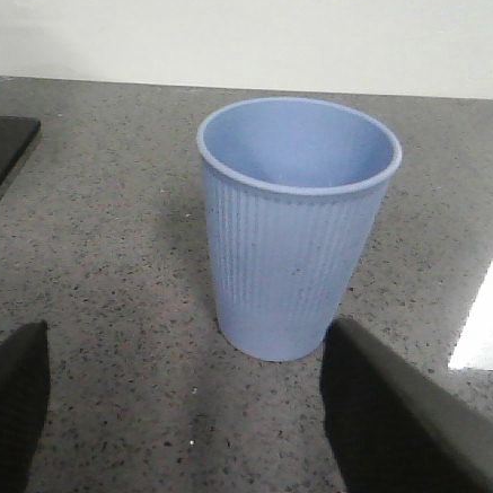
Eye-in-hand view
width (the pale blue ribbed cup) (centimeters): 7
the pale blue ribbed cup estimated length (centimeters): 12
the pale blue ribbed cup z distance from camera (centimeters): 27
